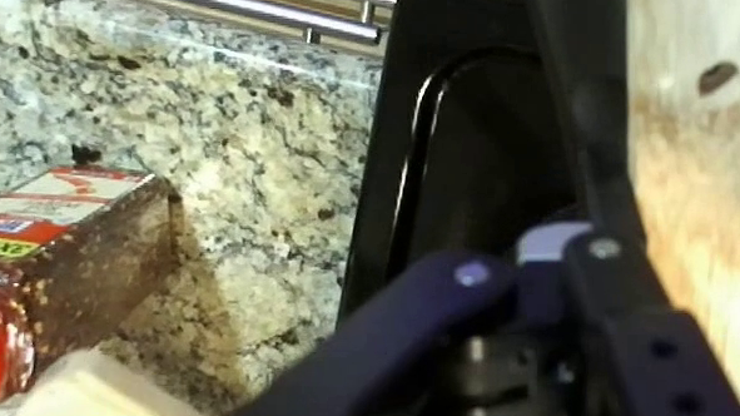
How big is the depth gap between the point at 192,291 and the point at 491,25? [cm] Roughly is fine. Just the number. 14
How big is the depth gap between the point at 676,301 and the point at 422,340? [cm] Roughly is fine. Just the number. 5
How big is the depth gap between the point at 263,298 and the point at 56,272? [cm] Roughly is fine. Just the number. 9
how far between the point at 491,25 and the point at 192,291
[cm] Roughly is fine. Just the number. 22
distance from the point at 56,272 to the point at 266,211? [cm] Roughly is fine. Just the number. 10
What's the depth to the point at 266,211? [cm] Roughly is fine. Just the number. 44
